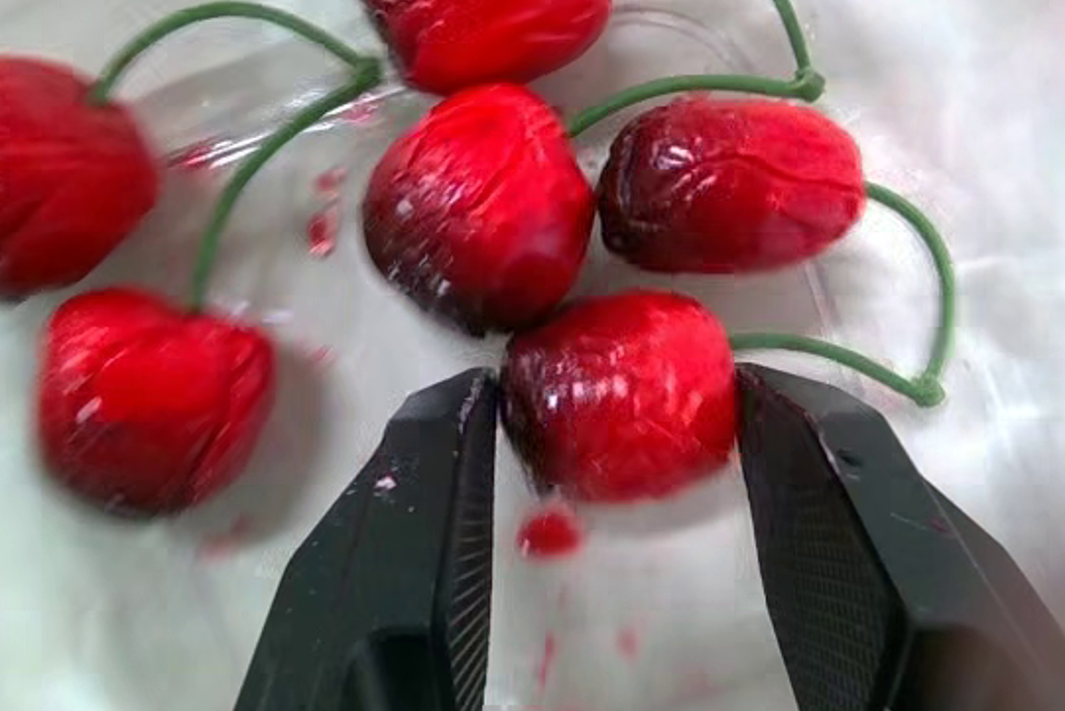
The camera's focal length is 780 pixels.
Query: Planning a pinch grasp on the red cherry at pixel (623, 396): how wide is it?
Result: Looks like 0.03 metres.
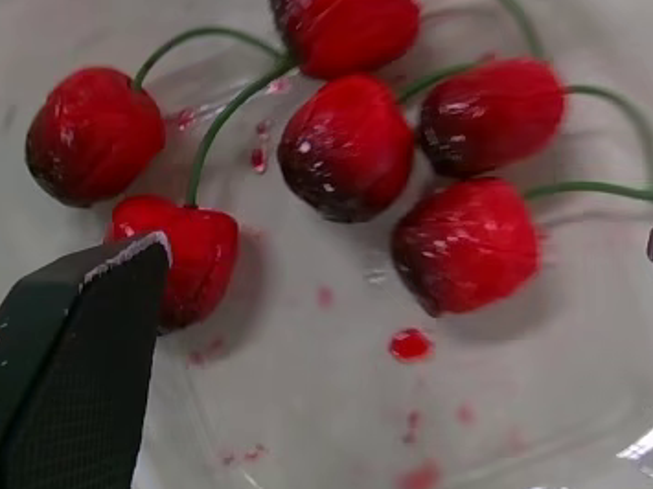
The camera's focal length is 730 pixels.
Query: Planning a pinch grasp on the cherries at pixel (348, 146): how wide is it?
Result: Looks like 0.03 metres.
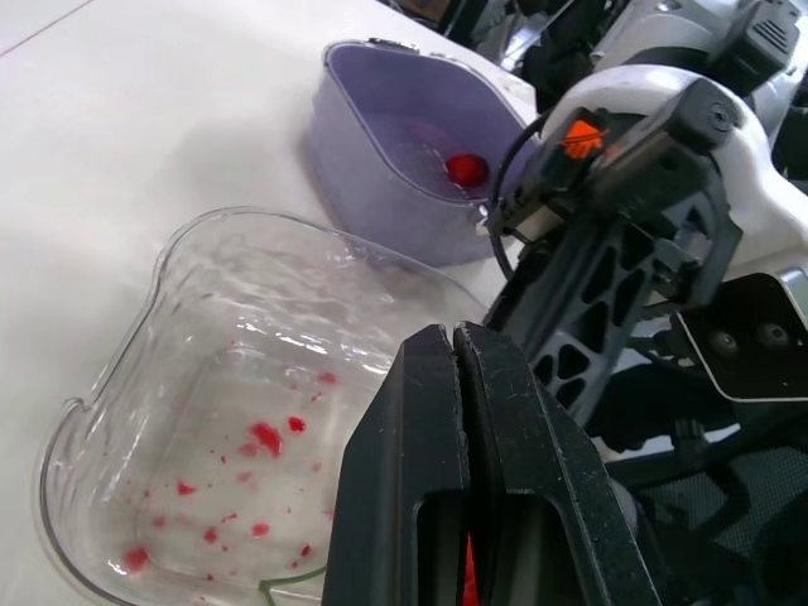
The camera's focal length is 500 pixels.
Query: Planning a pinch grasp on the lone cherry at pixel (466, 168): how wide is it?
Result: Looks like 0.03 metres.
